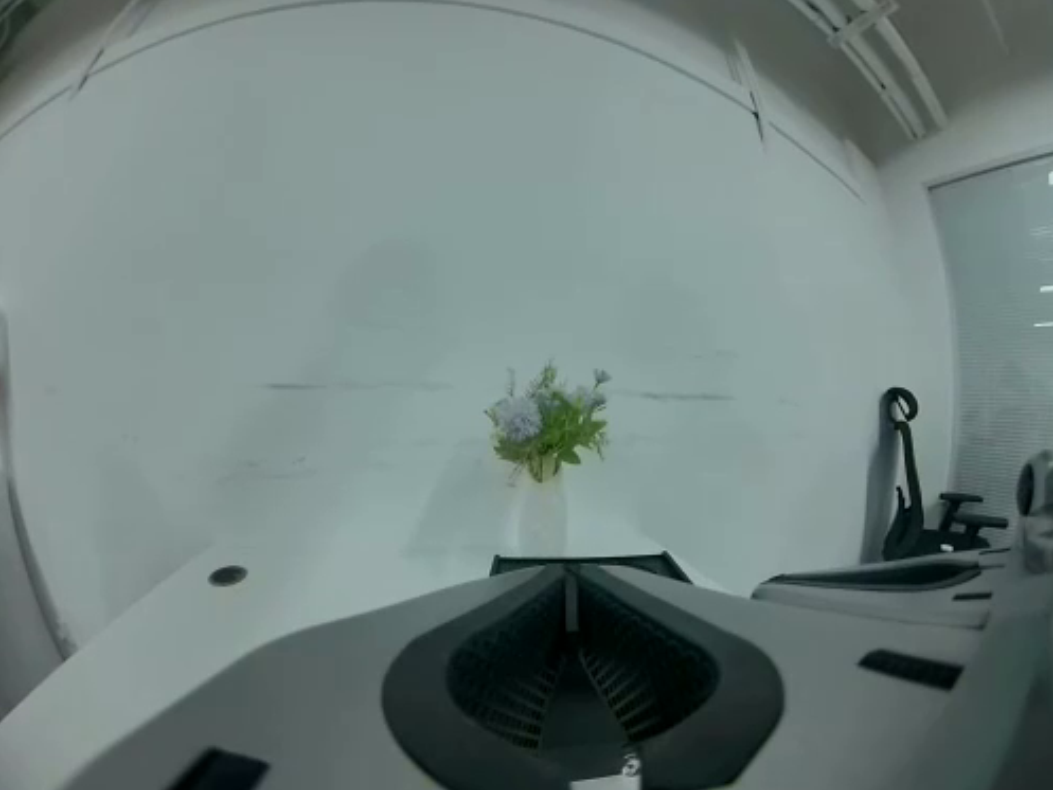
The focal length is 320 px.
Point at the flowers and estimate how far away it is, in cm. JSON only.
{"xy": [547, 426], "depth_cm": 36.6}
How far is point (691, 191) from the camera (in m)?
0.67
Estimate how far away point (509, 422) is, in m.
0.34
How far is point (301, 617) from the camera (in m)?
0.42
